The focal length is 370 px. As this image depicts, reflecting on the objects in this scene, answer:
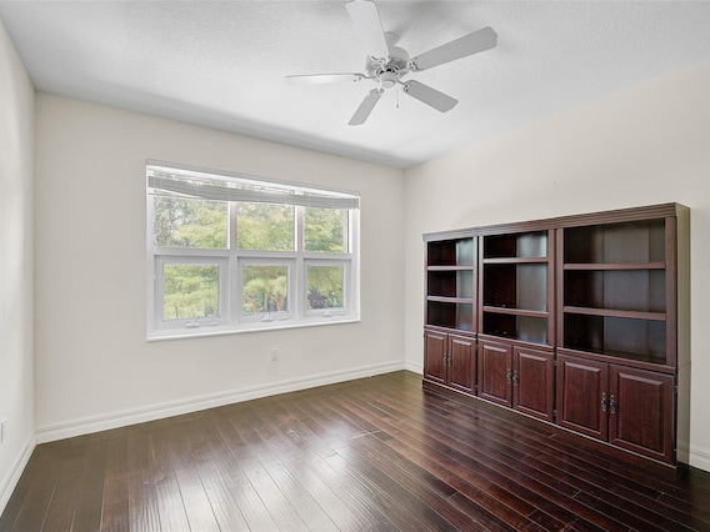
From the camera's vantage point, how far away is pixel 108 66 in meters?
2.57

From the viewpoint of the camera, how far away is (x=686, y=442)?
2577mm

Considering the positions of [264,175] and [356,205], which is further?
[356,205]

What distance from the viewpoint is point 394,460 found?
260cm

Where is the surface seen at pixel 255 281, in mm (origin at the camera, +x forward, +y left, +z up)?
(4063, 1086, -170)

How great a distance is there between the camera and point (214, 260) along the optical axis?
3784 millimetres

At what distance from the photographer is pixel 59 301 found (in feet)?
9.65

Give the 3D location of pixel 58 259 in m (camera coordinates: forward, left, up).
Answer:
(2.94, 2.36, 0.05)

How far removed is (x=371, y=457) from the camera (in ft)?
8.62

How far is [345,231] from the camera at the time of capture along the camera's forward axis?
4765 millimetres

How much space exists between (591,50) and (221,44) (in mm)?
2354

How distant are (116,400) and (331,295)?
7.92ft

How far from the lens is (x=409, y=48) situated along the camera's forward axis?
94.3 inches

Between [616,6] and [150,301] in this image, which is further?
[150,301]

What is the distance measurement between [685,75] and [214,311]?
434 centimetres

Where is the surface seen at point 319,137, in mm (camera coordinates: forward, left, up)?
(3914, 376, 1344)

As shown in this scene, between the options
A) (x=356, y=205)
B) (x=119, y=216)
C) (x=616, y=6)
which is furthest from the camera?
(x=356, y=205)

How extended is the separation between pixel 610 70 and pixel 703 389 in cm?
228

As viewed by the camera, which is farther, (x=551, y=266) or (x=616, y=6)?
(x=551, y=266)

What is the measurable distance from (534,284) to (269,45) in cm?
308

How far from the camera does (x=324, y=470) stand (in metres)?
2.46

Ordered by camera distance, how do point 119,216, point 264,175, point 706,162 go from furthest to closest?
point 264,175 > point 119,216 > point 706,162

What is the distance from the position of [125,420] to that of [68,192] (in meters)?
1.94
